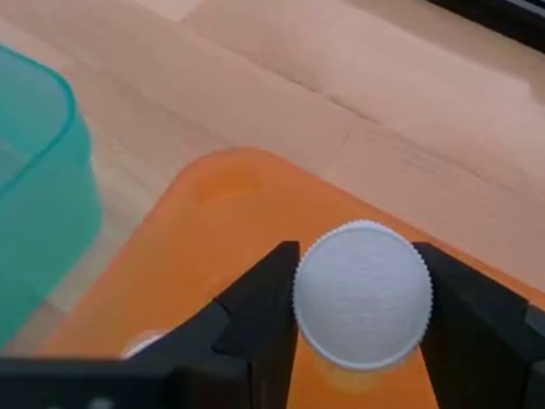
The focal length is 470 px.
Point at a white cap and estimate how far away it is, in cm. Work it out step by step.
Position in the image: (365, 284)
Edge pixels: (323, 234), (402, 362)
Apparent size = √((402 − 323)² + (362 − 234)²) = 150 px
Real size ≈ 2.6 cm
Distance from the camera = focal length × real size / apparent size = 470 × 2.6 / 150 = 8.1 cm
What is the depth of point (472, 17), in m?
0.27
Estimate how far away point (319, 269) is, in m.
0.08
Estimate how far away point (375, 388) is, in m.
0.16
